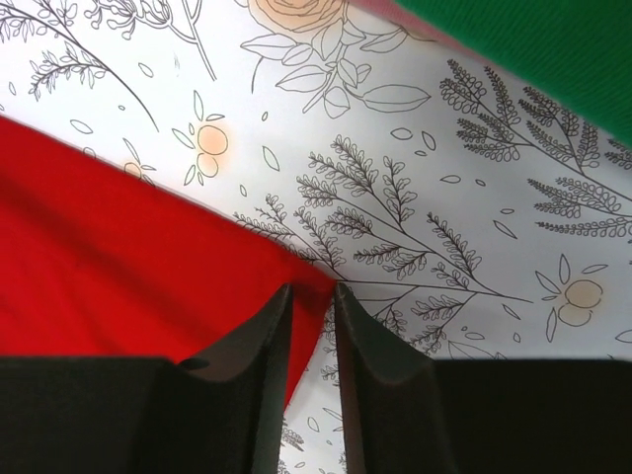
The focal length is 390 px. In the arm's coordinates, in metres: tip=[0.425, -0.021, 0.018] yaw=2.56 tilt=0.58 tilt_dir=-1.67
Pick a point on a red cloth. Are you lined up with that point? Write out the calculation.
Red cloth: pixel (121, 269)
Spot straight below the gripper: (315, 287)
Gap right in the image ≈ -0.094 m
Gap up in the image ≈ -0.005 m (measured in the arm's xy plane; from this camera angle, the point appears above the landing spot)
Image right, in the arm's axes = (cos(yaw), sin(yaw)) = (cos(2.56), sin(2.56)) = (-0.836, 0.549)
Image up, in the arm's axes = (-sin(yaw), cos(yaw)) = (-0.549, -0.836)
Move = gap right × image right + gap up × image up = -0.094 × (-0.836, 0.549) + (-0.005) × (-0.549, -0.836) = (0.081, -0.047) m
Goal = tip + move = (0.425, -0.021) + (0.081, -0.047) = (0.506, -0.068) m
Length of the move = √(0.081² + (-0.047)²) = 0.094 m
Lined up (within 0.02 m)? 0.094 ≥ 0.02, so no
